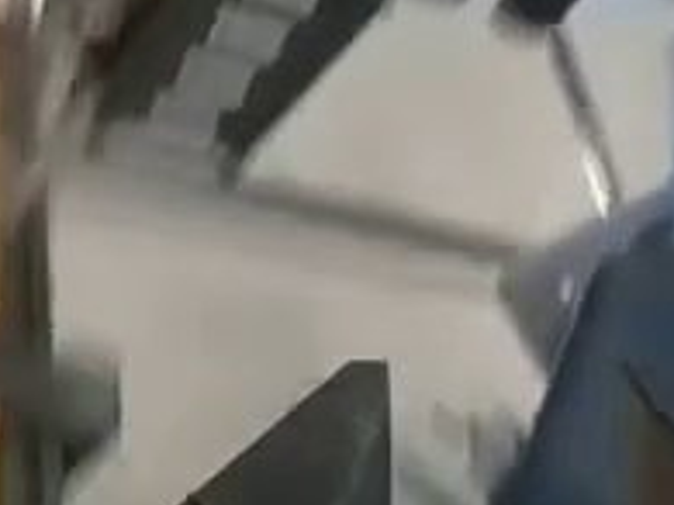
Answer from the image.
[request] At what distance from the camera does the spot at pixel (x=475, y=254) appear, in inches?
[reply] 74.3
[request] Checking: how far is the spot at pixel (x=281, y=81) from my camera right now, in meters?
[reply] 0.675
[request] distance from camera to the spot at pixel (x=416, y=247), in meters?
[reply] 1.824
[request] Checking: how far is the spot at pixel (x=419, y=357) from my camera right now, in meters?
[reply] 1.687
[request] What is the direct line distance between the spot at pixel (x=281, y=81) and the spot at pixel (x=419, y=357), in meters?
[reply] 1.057
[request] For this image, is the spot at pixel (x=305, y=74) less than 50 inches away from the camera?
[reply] yes
